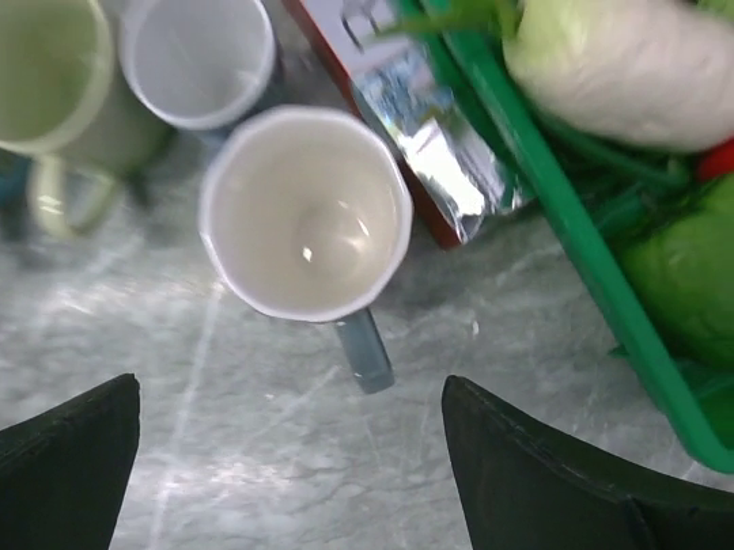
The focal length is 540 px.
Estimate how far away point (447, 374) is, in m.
0.311
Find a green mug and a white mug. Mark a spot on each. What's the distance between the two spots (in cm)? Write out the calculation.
Green mug: pixel (29, 68), depth ≈ 29.0 cm
White mug: pixel (306, 211), depth ≈ 31.4 cm
Gap in the image plane ≈ 16.9 cm
Depth gap = 31.4 - 29.0 = 2.4 cm
Straight-line distance = √(gap in the image plane² + depth gap²) = √(16.9² + 2.4²) = 17.1 cm
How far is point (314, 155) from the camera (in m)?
0.228
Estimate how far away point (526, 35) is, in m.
0.207
